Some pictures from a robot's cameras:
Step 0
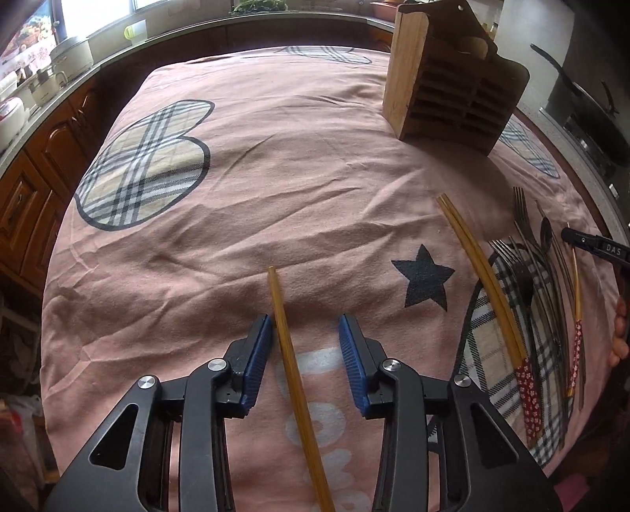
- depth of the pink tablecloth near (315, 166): 7.0 inches
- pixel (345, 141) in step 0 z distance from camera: 7.8 inches
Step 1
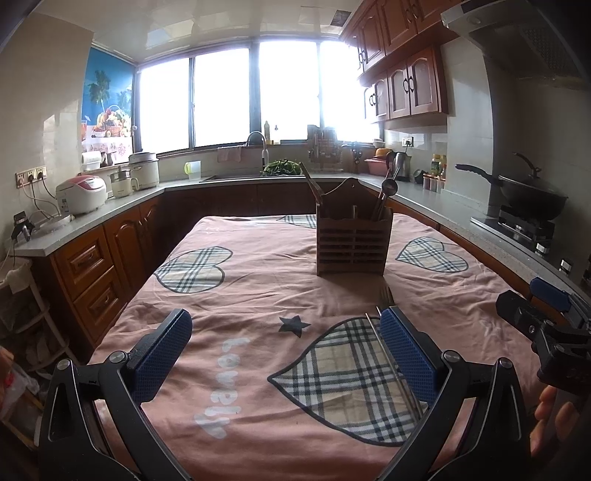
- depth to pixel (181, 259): 20.1 inches
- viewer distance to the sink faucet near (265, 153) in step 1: 72.8 inches
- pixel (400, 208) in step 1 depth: 38.2 inches
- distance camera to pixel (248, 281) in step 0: 5.1 inches
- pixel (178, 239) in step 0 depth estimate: 5.6 inches
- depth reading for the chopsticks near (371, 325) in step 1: 12.0 inches
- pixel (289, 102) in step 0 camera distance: 9.2 inches
